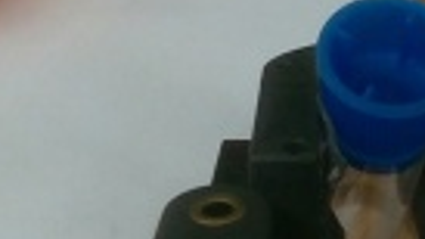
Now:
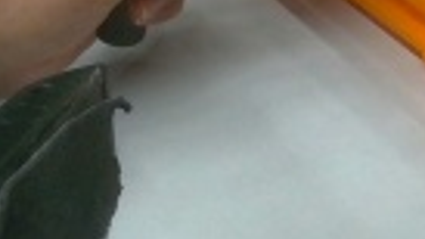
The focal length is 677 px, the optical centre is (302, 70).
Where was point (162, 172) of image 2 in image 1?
out of view
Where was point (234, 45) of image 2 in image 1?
out of view
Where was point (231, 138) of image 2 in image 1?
out of view
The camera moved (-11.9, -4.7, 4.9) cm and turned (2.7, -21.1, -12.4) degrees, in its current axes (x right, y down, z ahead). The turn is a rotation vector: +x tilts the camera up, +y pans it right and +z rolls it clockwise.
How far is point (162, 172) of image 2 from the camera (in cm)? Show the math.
Same point in image 1: out of view, so can't triangulate
Depth: about 27.4 cm
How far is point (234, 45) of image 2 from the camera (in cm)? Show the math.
Same point in image 1: out of view, so can't triangulate
Depth: about 31.9 cm
